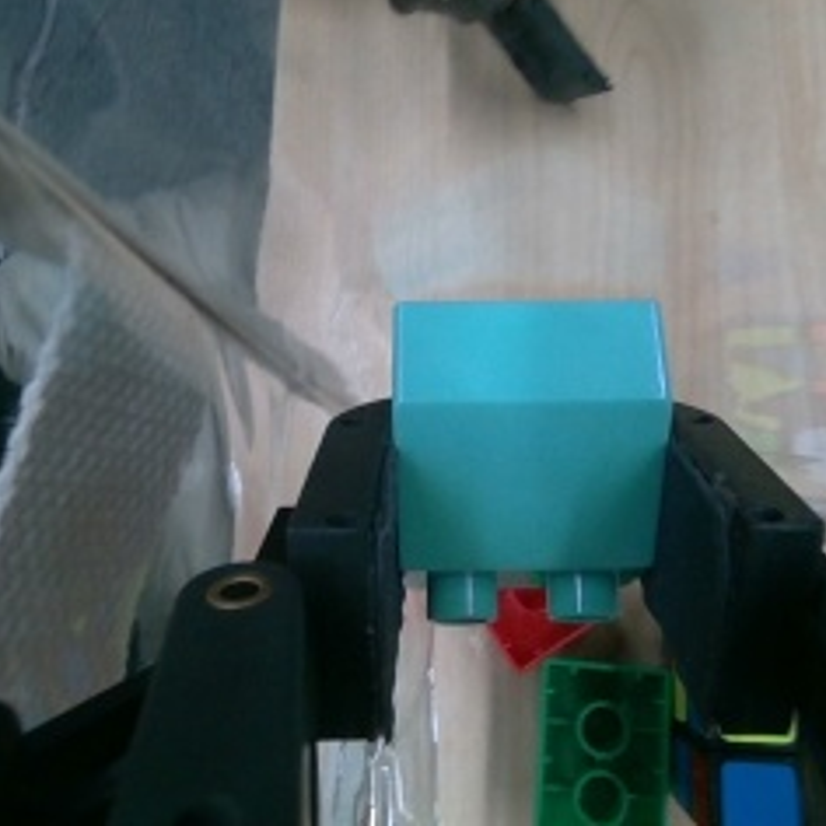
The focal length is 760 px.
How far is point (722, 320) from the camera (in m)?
0.234
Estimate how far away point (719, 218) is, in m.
0.243
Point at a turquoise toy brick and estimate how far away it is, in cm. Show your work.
Location: (530, 379)
Endpoints: (532, 302), (532, 572)
Size in pixels = 572 - 302 = 270 px
Physical size ≈ 3.7 cm
Distance = focal length × physical size / size in pixels = 760 × 3.7 / 270 = 10.4 cm
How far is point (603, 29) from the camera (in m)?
0.266
